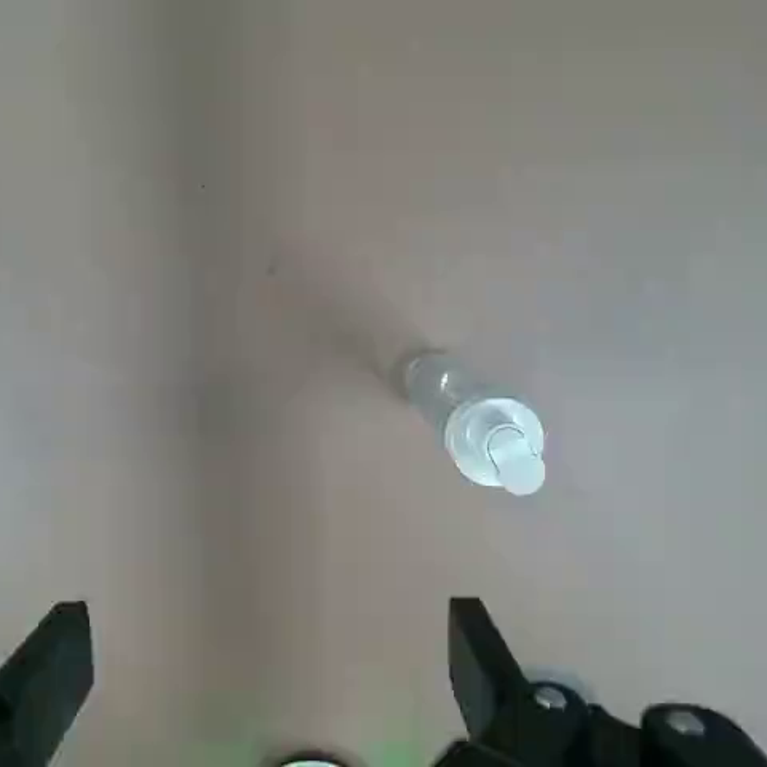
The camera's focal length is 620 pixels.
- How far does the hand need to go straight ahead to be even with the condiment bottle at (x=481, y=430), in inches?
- Approx. 9.4 inches.
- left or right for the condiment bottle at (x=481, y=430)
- Right, no doubt.
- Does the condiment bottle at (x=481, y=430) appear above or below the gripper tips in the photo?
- The condiment bottle at (x=481, y=430) appears above the gripper tips in the photo.
